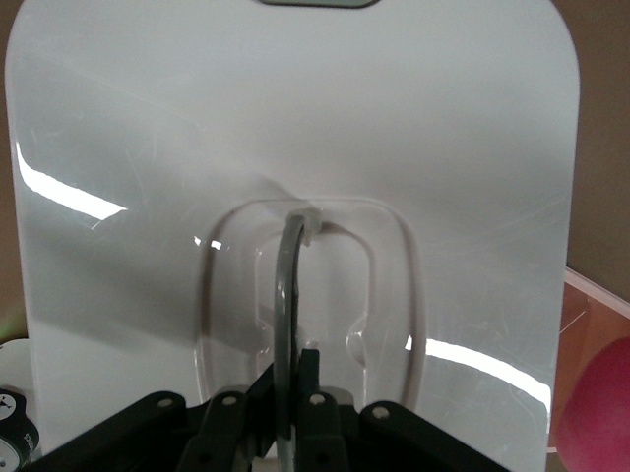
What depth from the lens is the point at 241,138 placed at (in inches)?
6.10

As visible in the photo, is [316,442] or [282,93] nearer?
[316,442]

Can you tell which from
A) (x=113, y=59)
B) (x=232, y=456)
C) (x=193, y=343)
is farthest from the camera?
(x=193, y=343)

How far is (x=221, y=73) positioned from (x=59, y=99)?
0.063 metres

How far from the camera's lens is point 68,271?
0.515 ft

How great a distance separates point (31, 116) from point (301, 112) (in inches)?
4.11

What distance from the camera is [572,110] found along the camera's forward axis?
0.523 ft

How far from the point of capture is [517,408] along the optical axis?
0.606 ft

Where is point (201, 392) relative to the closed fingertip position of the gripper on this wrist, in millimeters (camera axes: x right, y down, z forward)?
(-43, 7, 8)

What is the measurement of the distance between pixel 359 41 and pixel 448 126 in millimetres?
49

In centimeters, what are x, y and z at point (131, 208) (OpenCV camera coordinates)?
(-7.7, -1.3, 15.6)

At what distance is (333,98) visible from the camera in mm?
152

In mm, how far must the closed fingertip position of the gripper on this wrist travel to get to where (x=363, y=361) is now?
34

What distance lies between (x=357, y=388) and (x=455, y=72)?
0.146 m

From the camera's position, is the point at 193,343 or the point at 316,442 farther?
the point at 193,343

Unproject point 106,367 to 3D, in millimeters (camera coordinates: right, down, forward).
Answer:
(-93, 56, 166)

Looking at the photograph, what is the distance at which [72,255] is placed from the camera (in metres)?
0.156

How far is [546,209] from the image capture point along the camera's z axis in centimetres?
16.7

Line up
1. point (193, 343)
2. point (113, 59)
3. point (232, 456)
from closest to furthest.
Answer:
point (232, 456)
point (113, 59)
point (193, 343)

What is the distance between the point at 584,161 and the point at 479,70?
0.413 meters

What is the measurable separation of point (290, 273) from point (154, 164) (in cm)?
7.1

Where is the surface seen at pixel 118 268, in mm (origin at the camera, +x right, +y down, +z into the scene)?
(-84, 12, 159)

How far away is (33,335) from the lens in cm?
16.3

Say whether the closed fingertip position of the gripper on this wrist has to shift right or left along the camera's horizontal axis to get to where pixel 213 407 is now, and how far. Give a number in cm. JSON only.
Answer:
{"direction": "left", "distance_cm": 2.0}

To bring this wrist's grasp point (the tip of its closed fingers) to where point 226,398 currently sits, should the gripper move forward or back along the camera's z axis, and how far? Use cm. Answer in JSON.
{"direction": "back", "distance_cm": 4.9}

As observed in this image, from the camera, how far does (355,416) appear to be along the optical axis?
0.381 ft
